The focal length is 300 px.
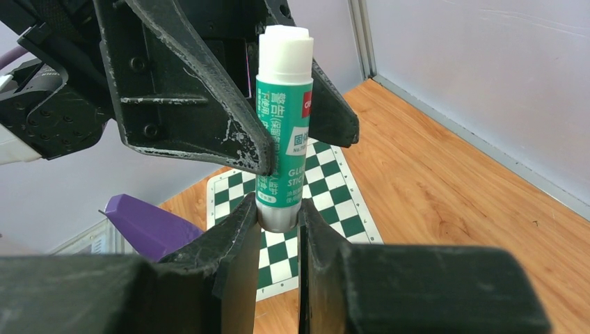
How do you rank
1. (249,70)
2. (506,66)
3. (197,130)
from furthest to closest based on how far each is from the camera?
(506,66)
(249,70)
(197,130)

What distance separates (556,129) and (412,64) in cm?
30.7

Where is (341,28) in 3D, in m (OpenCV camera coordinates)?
(0.124, -0.339, 0.739)

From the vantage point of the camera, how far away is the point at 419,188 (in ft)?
1.803

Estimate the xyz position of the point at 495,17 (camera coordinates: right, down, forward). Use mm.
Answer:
(294, -214, 427)

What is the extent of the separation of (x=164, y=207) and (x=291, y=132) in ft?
2.406

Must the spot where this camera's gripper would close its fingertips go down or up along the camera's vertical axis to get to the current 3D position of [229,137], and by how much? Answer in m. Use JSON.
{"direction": "up", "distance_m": 0.028}

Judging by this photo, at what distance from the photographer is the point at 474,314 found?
2.9 cm

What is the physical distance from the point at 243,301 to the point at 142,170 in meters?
0.749

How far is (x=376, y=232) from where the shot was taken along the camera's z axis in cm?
52.4

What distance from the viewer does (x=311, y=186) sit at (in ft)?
2.079

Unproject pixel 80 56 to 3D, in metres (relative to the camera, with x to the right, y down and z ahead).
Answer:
(-0.144, -0.074, 0.201)

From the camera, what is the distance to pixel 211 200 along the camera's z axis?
70.8 cm

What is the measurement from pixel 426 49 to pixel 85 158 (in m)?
0.768

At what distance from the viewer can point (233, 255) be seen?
0.077 m

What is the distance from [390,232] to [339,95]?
43.4cm

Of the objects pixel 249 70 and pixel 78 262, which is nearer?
pixel 78 262

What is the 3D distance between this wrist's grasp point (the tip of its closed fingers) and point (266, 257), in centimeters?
44.4

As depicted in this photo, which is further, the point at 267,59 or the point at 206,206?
the point at 206,206

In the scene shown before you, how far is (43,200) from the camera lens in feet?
2.237

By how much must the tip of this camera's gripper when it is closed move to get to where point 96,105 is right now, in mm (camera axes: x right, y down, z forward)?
(-133, -61, 61)

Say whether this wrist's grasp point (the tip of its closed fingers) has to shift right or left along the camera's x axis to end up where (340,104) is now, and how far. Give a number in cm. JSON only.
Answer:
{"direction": "right", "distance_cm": 2.8}

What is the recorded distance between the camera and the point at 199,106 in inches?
4.68

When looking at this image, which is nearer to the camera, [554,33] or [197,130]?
[197,130]

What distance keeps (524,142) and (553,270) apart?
8.26 inches

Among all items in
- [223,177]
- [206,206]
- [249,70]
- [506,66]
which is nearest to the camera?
[249,70]

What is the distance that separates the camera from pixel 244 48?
176 millimetres
